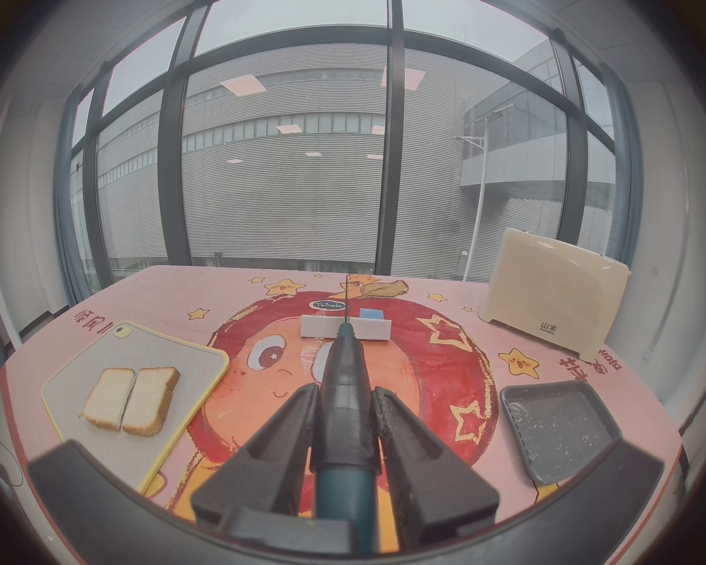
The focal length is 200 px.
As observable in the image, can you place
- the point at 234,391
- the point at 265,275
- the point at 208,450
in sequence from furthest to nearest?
the point at 265,275 > the point at 234,391 > the point at 208,450

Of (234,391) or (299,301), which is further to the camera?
(299,301)

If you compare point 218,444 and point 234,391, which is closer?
point 218,444

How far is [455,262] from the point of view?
1201mm

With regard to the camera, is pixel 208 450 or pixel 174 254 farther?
pixel 174 254

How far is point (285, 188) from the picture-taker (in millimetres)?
1117

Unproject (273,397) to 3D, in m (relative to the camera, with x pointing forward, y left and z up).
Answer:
(0.161, 0.074, -0.107)

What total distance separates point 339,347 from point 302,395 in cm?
3.9

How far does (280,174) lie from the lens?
1084 mm

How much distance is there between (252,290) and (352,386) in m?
0.349

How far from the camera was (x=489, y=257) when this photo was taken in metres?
1.160

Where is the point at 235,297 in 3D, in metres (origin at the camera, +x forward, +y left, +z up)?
(0.332, 0.216, -0.028)

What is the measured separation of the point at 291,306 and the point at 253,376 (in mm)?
150

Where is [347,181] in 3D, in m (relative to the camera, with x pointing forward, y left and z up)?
(1.097, 0.029, 0.593)

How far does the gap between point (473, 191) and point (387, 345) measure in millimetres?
1207

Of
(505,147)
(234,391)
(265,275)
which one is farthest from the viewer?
(505,147)

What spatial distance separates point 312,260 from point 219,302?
98.1 cm

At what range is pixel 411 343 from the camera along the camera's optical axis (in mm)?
250

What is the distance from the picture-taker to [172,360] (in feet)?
0.563

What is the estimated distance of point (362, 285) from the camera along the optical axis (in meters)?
0.423

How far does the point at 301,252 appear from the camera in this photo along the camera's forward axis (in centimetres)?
126.6

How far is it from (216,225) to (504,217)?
77.30 inches

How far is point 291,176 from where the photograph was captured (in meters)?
1.090
